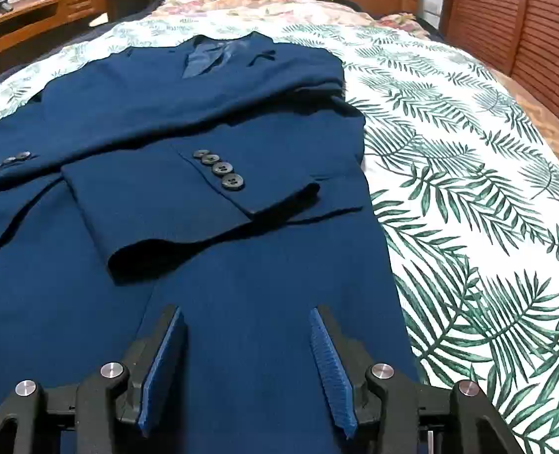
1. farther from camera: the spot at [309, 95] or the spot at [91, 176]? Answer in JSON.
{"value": "spot at [309, 95]"}
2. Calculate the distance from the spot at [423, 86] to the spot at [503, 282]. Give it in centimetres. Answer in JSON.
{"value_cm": 38.9}
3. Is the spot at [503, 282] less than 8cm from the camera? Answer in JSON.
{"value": false}
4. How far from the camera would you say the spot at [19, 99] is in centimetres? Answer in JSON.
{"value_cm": 36.0}
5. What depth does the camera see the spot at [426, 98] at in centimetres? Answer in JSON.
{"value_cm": 40.1}
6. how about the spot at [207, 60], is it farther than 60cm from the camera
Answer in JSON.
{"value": false}
